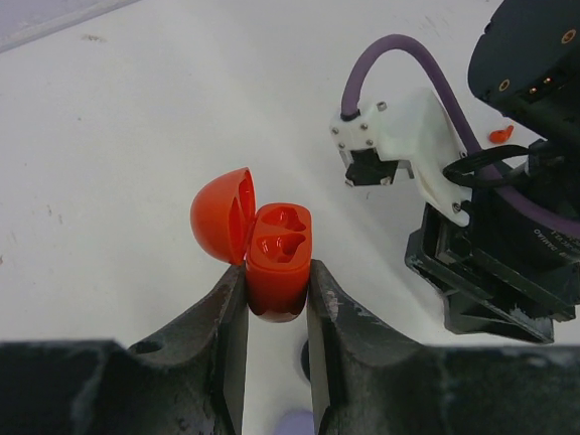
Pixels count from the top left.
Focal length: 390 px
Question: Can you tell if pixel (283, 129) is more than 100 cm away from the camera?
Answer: no

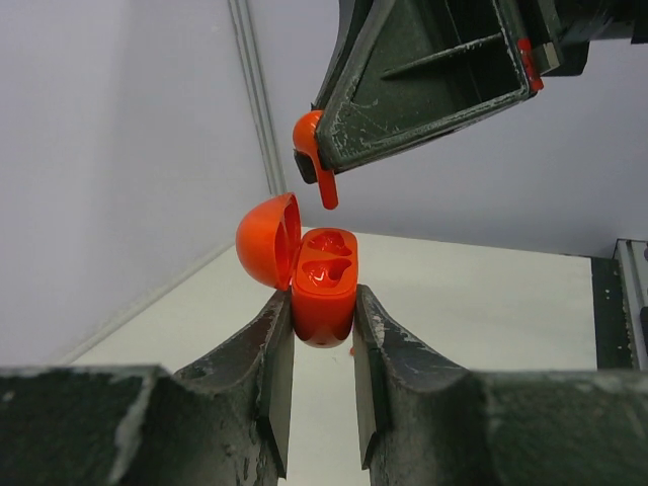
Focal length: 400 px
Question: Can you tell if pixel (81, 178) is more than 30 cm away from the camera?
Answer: yes

